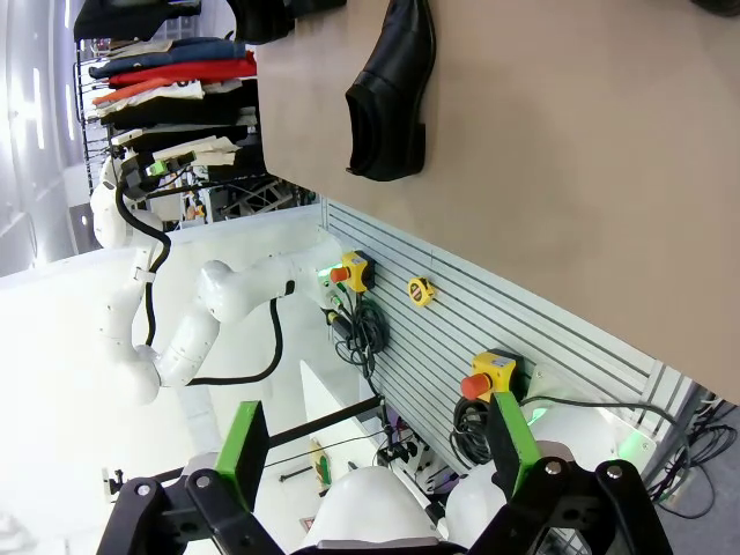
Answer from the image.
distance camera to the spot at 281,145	1.01 m
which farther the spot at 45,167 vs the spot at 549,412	The spot at 45,167
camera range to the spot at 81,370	1.36 m
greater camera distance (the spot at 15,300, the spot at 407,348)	The spot at 15,300
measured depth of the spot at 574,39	0.31 m
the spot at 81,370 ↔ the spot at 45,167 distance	4.31 m
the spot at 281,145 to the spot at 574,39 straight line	0.82 m
